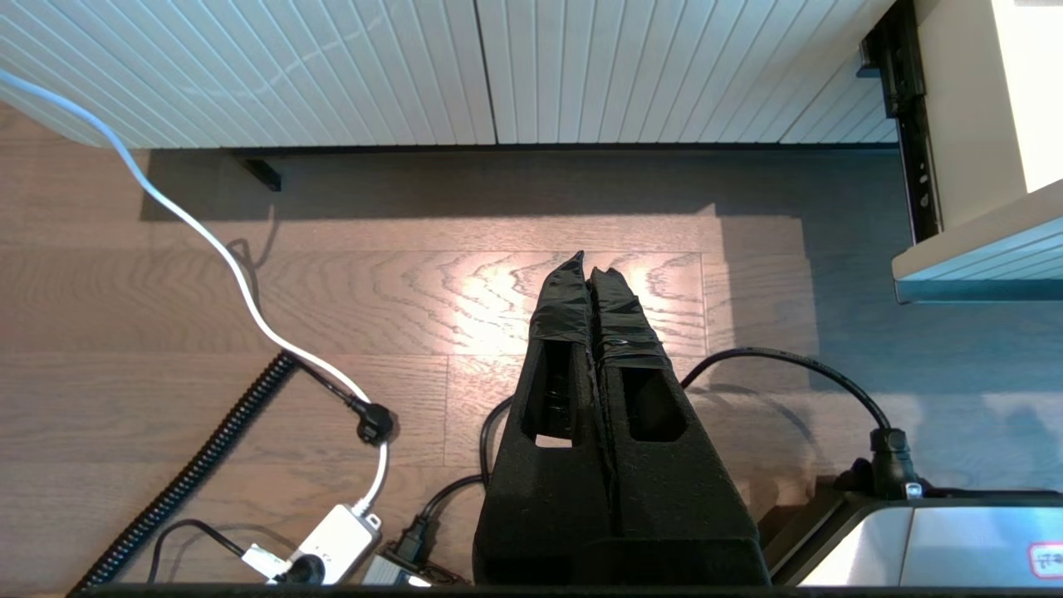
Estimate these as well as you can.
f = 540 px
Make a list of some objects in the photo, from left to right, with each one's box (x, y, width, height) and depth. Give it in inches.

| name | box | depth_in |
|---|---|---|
| white cabinet | [0, 0, 494, 148] | 17.9 |
| white power strip | [242, 504, 139, 81] | 22.0 |
| white cabinet | [477, 0, 418, 144] | 17.9 |
| open white drawer | [893, 0, 170, 302] | 12.4 |

